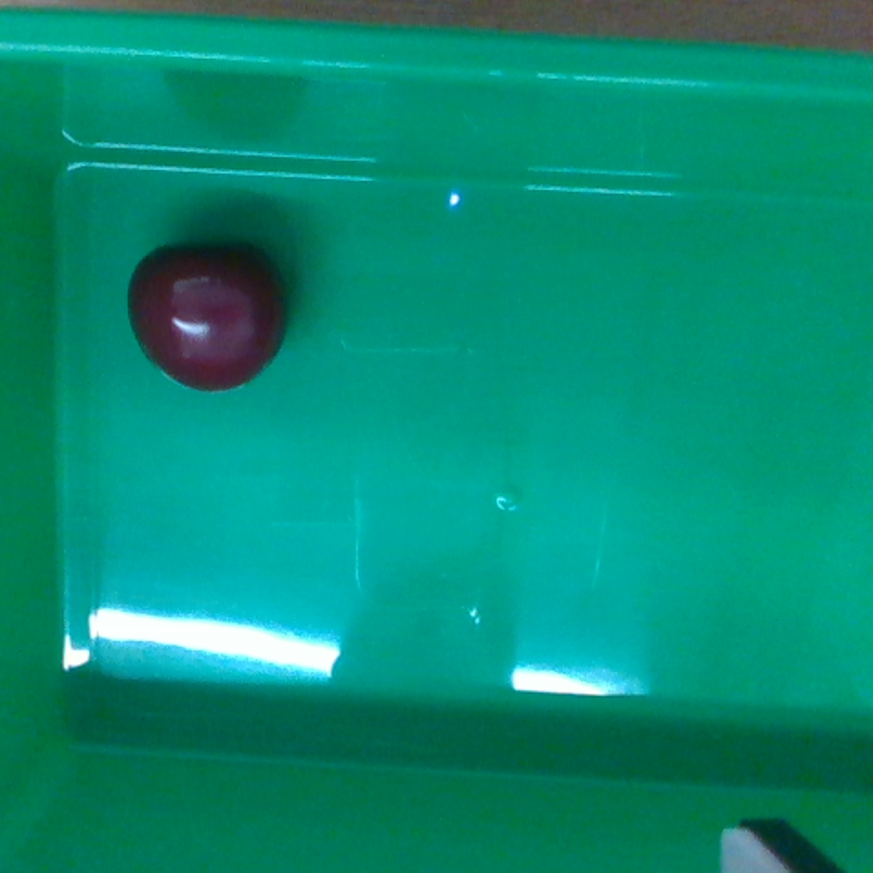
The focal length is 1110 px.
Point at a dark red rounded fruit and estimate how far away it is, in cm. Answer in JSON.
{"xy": [205, 305], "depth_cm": 36.8}
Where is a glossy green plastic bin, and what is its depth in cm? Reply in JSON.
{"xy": [546, 572], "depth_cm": 43.0}
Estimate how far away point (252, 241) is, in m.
0.407
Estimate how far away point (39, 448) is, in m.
0.410
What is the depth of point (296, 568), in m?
0.431
